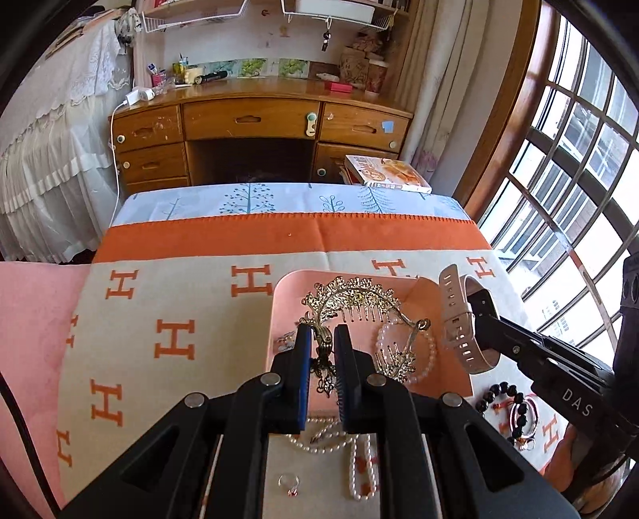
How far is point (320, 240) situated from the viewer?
0.321 m

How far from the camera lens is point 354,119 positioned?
0.747 metres

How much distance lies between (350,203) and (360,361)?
335 mm

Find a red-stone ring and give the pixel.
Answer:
[288, 483]

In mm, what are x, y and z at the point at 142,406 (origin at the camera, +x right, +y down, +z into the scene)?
(-165, 128, 161)

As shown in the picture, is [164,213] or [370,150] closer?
[164,213]

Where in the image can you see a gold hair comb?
(351,302)

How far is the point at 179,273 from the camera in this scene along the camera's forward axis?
0.260m

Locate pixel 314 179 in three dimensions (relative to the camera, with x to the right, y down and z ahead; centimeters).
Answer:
(-1.6, -36.4, 93.9)

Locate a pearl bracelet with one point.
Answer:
(422, 351)

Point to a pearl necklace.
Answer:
[360, 467]

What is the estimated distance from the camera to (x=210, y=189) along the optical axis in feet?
1.214

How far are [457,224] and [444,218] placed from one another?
0.028 m

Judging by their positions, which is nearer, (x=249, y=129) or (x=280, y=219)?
(x=280, y=219)

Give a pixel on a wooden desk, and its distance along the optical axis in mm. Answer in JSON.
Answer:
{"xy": [255, 131], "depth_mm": 751}

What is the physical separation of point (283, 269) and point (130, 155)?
940 mm

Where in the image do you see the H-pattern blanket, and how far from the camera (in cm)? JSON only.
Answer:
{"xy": [172, 335], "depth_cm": 21.3}

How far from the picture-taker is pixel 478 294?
0.496 ft

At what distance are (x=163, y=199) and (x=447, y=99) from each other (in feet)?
3.060

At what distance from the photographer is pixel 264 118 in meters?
0.718

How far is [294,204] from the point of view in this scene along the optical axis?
366 mm

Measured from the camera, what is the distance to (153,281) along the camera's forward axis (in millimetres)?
246

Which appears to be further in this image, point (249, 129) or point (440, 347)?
point (249, 129)
